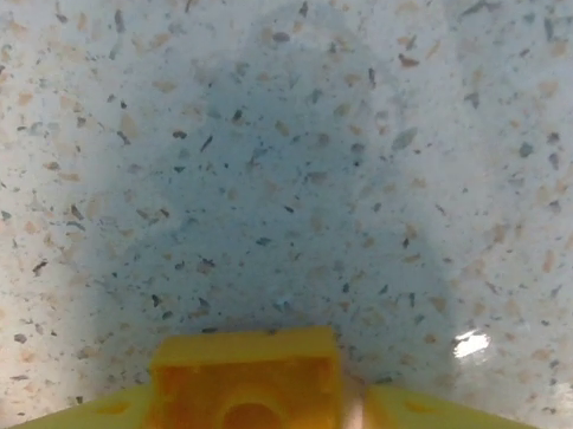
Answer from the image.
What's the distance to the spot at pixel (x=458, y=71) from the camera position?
About 7.9 cm.
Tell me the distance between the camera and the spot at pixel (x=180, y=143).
Its depth is about 8.1 cm.
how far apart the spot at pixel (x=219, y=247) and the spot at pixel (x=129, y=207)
It comes to 1.8 cm.
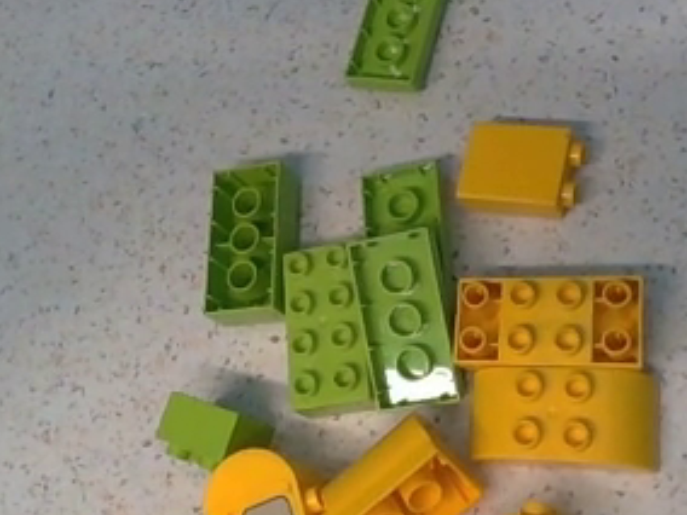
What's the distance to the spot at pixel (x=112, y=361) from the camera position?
About 41.4 cm.
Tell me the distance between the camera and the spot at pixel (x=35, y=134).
Its depth is about 48.0 cm.
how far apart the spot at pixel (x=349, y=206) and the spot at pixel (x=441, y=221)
It comes to 4.7 cm.
